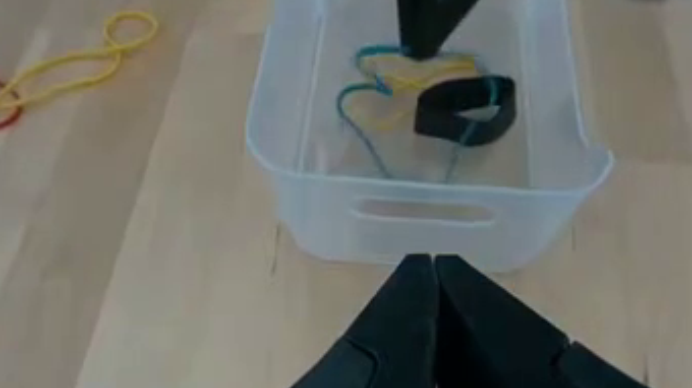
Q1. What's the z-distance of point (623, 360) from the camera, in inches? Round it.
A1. 11 inches

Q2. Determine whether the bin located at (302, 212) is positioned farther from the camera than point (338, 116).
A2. no

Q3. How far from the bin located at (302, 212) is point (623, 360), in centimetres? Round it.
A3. 15 centimetres

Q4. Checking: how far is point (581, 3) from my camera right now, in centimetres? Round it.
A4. 40 centimetres

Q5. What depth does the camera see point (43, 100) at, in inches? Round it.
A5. 14 inches

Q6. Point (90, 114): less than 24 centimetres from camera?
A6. no

